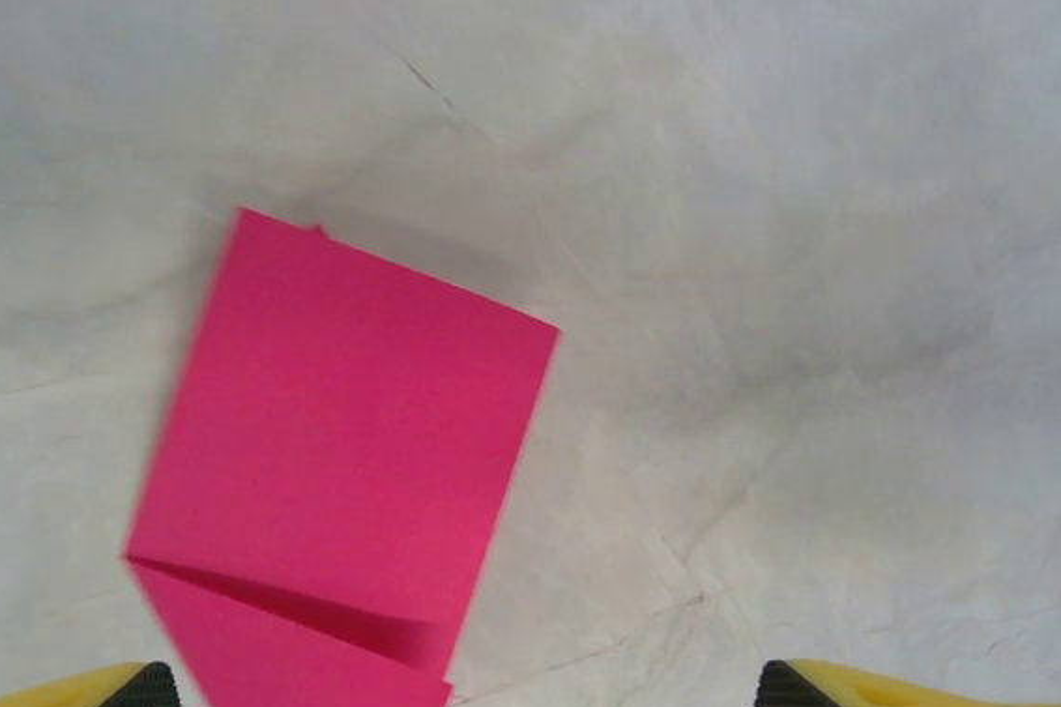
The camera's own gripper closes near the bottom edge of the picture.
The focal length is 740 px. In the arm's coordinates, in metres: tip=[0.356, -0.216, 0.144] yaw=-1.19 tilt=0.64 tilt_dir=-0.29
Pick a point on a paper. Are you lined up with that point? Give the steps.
Paper: pixel (343, 436)
Spot straight below the gripper: (281, 565)
Gap right in the picture ~ 0.016 m
Gap up in the picture ~ 0.035 m
Picture right, in the arm's axes = (cos(yaw), sin(yaw)) = (cos(-1.19), sin(-1.19)) = (0.372, -0.928)
Picture up, in the arm's axes = (-sin(yaw), cos(yaw)) = (0.928, 0.372)
Move = gap right * picture right + gap up * picture up = 0.016 * (0.372, -0.928) + 0.035 * (0.928, 0.372) = (0.038, -0.002) m
Goal = tip + move = (0.356, -0.216) + (0.038, -0.002) = (0.394, -0.218) m
Length of the move = sqrt(0.038**2 + (-0.002)**2) = 0.038 m
Lined up (within 0.02 m)? 0.038 >= 0.02, so no
